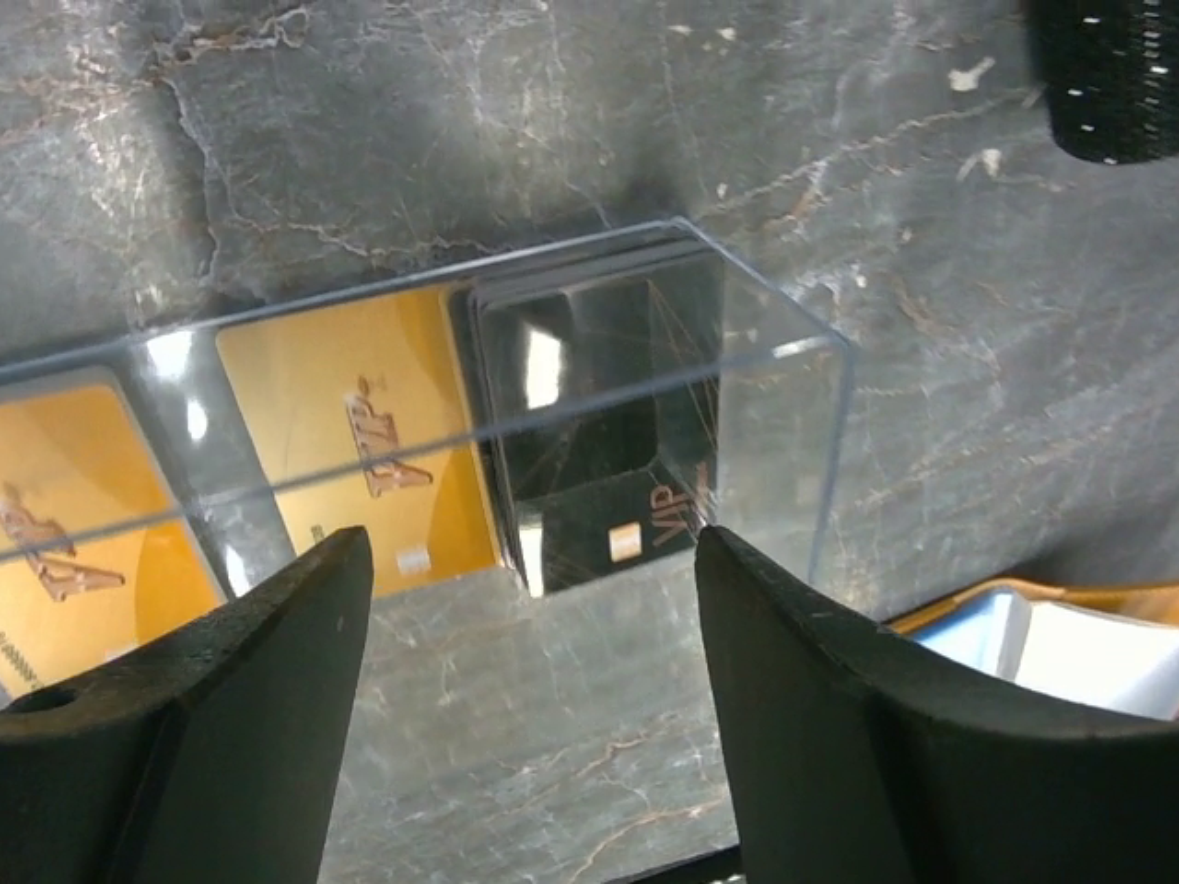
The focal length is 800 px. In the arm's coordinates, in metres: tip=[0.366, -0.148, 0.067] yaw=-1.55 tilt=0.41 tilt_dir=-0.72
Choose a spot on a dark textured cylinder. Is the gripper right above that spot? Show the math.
Dark textured cylinder: at (1152, 65)
Spot straight below the gripper: (480, 424)
Offset right in the picture: about 0.140 m
Offset up in the picture: about 0.074 m
Picture right, in the arm's axes = (cos(yaw), sin(yaw)) = (cos(-1.55), sin(-1.55)) = (0.021, -1.000)
Picture up, in the arm's axes = (-sin(yaw), cos(yaw)) = (1.000, 0.021)
Move = offset right * picture right + offset up * picture up = 0.140 * (0.021, -1.000) + 0.074 * (1.000, 0.021) = (0.077, -0.138) m
New position = tip + move = (0.366, -0.148) + (0.077, -0.138) = (0.443, -0.286) m
Distance to move = sqrt(0.077^2 + (-0.138)^2) = 0.158 m
Lined up (within 0.02 m)? 0.158 >= 0.02, so no
